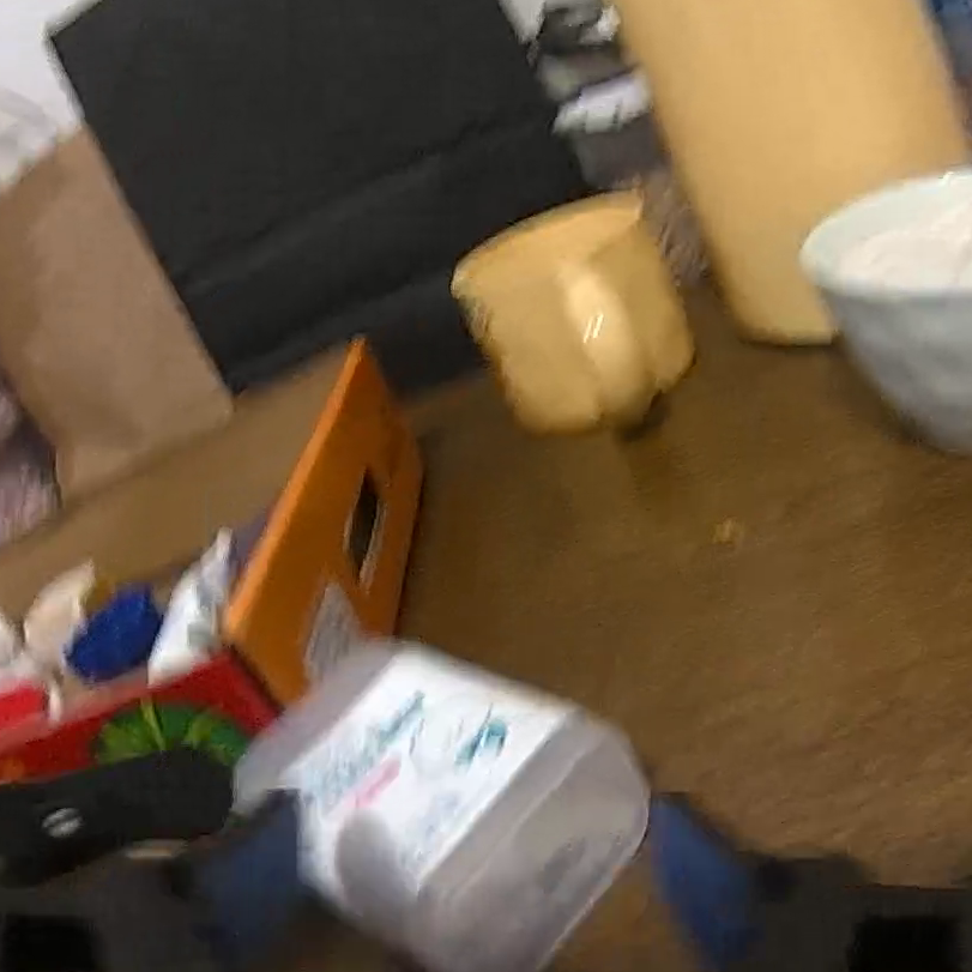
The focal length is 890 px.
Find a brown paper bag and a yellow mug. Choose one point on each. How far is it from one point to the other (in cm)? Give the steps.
Brown paper bag: at (74, 305), depth ≈ 56.6 cm
Yellow mug: at (574, 309), depth ≈ 33.5 cm
Gap across the image ≈ 34.1 cm
Depth gap = 56.6 − 33.5 = 23.1 cm
Total distance = √(gap across the image² + depth gap²) = √(34.1² + 23.1²) = 41.2 cm
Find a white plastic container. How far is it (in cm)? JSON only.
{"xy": [468, 813], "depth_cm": 14.5}
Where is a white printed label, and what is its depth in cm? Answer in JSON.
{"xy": [462, 742], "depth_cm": 15.1}
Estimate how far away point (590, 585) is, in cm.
29.5
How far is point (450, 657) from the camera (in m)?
0.298
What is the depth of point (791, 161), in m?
0.312
